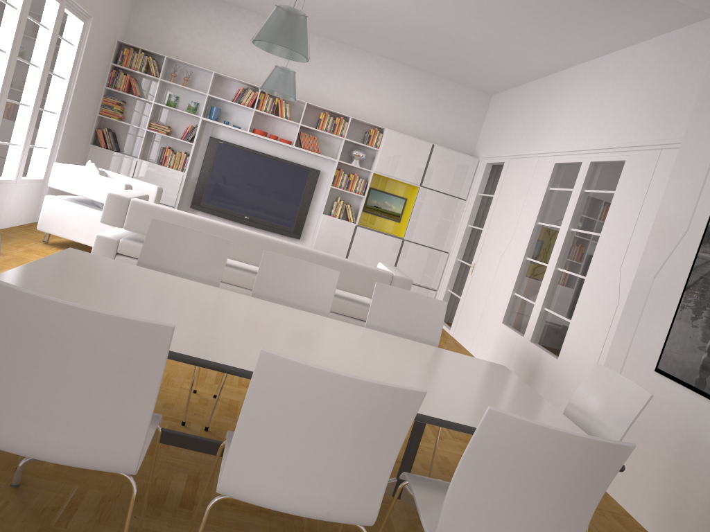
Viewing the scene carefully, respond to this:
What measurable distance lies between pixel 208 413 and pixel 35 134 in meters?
4.71

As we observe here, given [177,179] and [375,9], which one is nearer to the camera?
[375,9]

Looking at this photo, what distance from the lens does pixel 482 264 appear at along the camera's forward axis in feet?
25.8

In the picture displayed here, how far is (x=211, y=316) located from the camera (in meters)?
2.59

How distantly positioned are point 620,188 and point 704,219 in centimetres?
140

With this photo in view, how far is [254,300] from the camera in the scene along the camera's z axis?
3154 millimetres

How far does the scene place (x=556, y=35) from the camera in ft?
20.0

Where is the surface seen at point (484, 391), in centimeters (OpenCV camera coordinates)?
(58, 62, 275)

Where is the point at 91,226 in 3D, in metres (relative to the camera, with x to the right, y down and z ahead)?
(-2.66, -0.27, 6.20)

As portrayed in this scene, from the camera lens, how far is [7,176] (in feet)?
20.6

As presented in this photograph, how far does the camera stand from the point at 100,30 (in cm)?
759

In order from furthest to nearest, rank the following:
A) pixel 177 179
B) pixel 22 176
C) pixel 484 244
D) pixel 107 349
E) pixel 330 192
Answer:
pixel 330 192
pixel 177 179
pixel 484 244
pixel 22 176
pixel 107 349

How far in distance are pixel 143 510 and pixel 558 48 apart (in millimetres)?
6001

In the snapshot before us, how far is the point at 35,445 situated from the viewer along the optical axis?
1622 millimetres

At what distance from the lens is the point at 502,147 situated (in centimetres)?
837

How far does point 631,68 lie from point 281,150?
4.97m

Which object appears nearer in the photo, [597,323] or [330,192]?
[597,323]

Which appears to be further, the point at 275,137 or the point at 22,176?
the point at 275,137

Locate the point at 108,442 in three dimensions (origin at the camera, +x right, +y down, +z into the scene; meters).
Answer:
(-0.67, 0.51, 1.66)

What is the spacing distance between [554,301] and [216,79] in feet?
18.7

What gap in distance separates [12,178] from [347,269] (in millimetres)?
3761

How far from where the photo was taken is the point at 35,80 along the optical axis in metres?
6.25

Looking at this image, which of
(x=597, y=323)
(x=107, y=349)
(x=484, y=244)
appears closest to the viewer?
(x=107, y=349)
